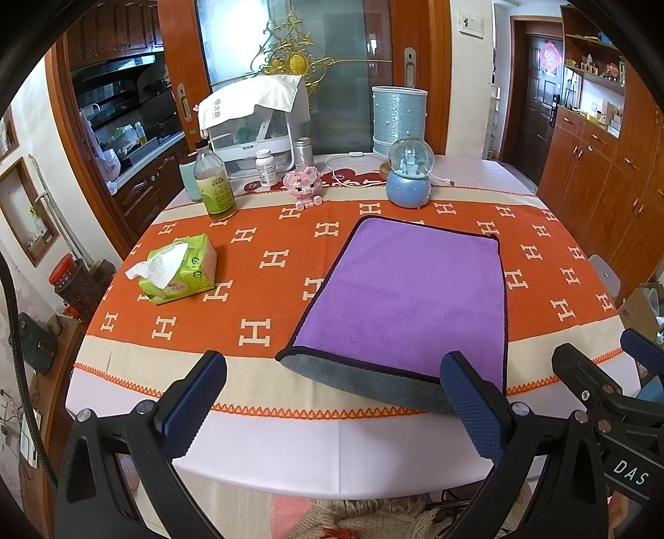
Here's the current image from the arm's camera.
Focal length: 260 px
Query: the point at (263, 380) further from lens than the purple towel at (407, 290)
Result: nope
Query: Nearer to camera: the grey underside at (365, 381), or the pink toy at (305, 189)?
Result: the grey underside
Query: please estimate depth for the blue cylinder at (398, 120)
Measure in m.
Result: It's 0.487 m away.
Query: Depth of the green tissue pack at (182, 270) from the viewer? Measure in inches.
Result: About 14.2 in.
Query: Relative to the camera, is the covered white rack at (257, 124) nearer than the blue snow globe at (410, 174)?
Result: nope
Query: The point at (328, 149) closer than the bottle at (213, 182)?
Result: nope
